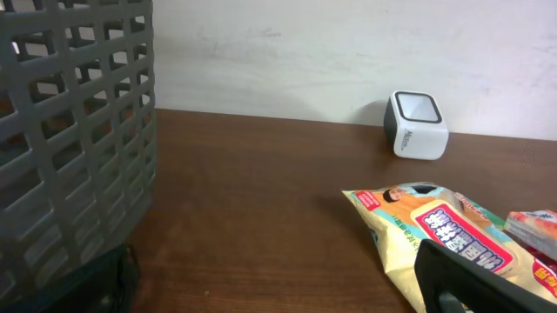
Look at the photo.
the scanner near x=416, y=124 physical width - 4.3 in
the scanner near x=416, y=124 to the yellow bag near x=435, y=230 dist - 9.7 in
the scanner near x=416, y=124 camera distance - 19.3 in
